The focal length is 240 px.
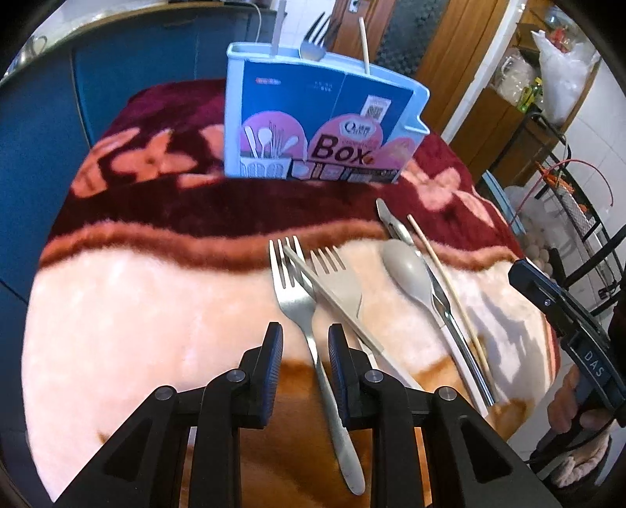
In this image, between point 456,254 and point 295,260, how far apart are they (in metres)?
0.162

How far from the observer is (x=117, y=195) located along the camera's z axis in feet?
0.520

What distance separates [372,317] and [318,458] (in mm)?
96

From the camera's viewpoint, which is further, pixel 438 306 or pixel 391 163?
pixel 391 163

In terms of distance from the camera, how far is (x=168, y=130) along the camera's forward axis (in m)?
0.219

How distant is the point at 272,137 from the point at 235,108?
0.123ft

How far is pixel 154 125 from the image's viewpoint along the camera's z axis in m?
0.221

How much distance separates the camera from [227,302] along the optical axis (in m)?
0.139

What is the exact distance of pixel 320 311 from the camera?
0.486 feet

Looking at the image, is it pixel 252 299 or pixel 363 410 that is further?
pixel 252 299

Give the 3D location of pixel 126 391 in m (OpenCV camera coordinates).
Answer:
(-0.105, 0.072, 0.096)

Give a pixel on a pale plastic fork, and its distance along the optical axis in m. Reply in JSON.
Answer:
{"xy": [342, 282], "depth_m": 0.155}

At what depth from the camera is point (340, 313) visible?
14.6cm

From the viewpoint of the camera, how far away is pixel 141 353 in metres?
0.111

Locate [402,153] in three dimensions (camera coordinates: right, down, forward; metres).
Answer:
(0.092, -0.111, 0.205)

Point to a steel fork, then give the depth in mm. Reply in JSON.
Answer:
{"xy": [309, 320], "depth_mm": 144}

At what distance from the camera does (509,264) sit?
225 millimetres

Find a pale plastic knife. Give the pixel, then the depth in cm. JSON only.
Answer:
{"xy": [332, 301], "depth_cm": 14.5}

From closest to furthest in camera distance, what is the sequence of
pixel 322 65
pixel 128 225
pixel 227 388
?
pixel 227 388 < pixel 322 65 < pixel 128 225

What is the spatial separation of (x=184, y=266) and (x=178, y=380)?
72 mm
